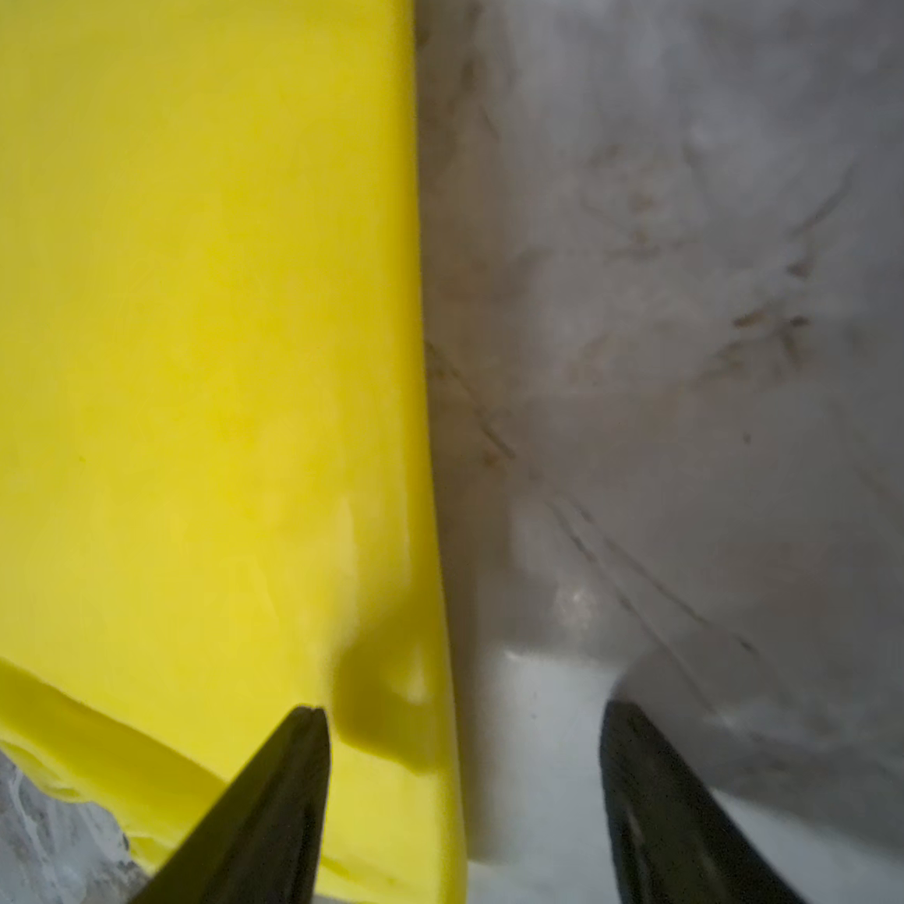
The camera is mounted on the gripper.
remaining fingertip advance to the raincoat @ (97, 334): 4 cm.
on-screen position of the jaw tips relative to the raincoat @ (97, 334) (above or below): Below.
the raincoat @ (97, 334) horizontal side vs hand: Left.
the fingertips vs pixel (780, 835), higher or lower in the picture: Higher.
